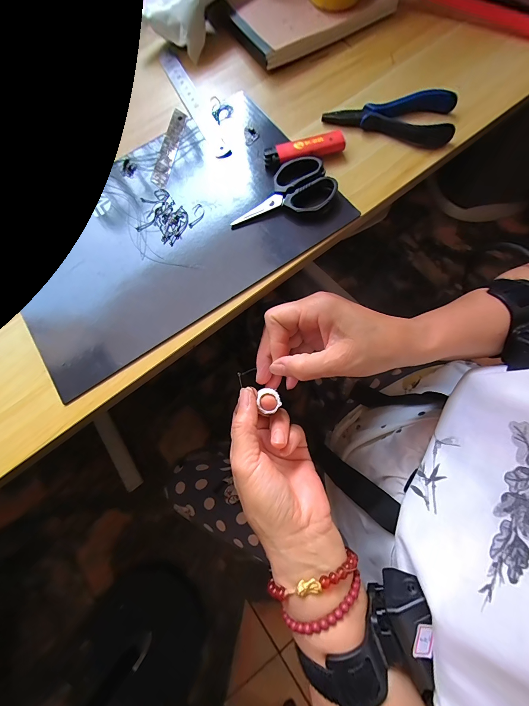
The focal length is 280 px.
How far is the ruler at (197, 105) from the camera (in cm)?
30.4
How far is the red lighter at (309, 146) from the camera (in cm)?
27.2
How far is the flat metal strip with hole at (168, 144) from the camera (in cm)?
29.2
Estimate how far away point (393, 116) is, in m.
0.268
